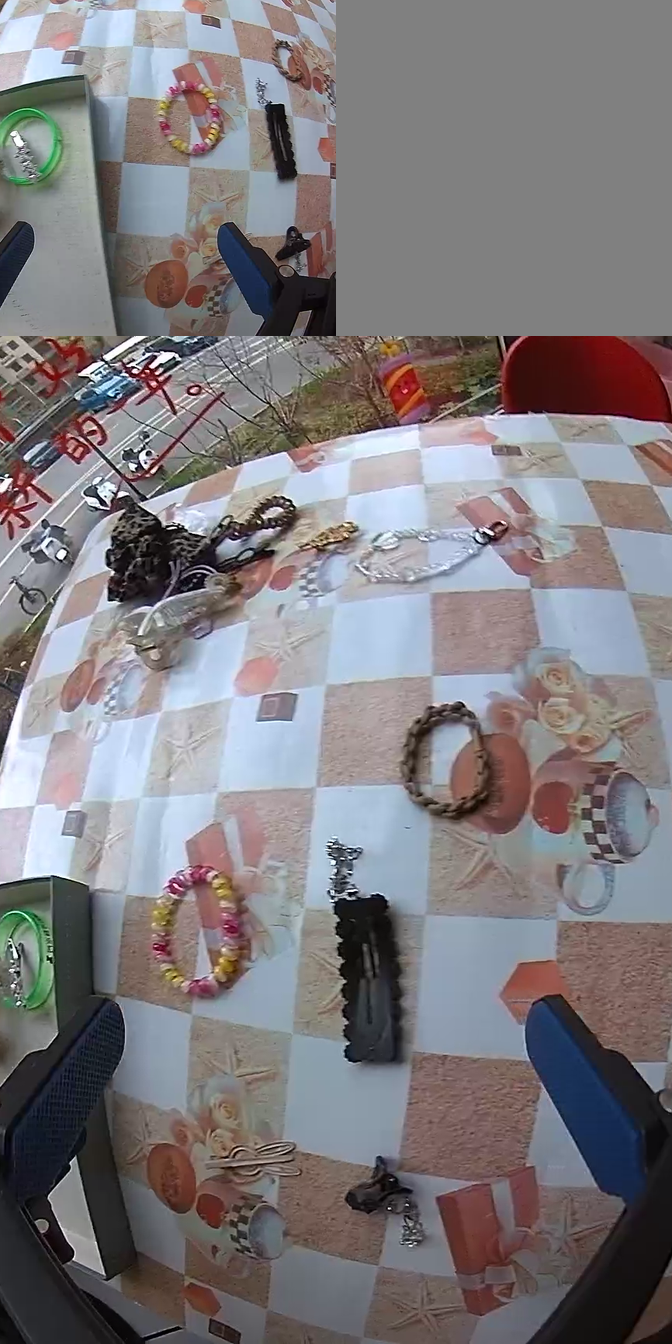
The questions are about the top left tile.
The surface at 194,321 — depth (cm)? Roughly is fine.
About 19cm.
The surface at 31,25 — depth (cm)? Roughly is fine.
About 21cm.
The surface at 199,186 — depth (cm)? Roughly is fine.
About 21cm.
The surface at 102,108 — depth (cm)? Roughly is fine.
About 21cm.
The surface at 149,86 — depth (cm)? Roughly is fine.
About 22cm.
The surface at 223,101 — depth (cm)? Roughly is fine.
About 22cm.
